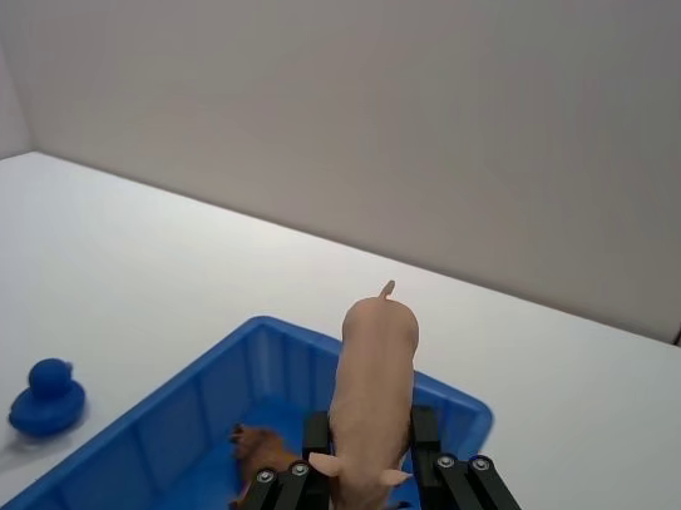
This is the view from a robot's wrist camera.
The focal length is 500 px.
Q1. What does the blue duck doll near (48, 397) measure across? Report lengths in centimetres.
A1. 4 centimeters

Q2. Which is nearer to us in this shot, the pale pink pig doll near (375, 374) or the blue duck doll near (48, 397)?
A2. the pale pink pig doll

